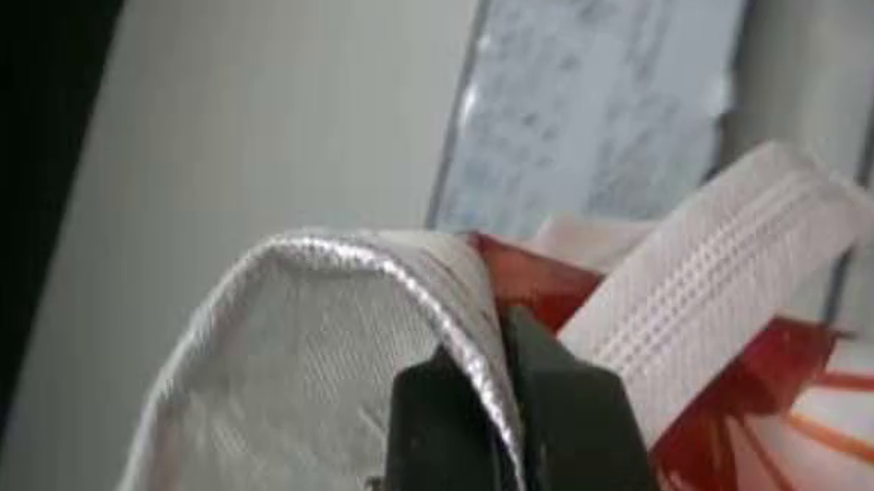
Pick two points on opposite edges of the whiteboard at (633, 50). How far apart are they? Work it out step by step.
True span ≈ 85.3 cm
Edge pixels: (479, 13), (731, 75)
Span in pixels = √((731 − 479)² + (75 − 13)²) = 260 px
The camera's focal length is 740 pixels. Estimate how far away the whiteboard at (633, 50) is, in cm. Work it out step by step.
Distance from the camera = focal length × true span / span in pixels = 740 × 85.3 / 260 = 242.8 cm
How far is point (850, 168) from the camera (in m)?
2.569
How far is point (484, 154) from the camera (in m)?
2.475
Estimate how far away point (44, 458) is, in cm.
254.9
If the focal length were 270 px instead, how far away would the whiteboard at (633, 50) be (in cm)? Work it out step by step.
Distance from the camera = focal length × true span / span in pixels = 270 × 85.3 / 260 = 88.6 cm
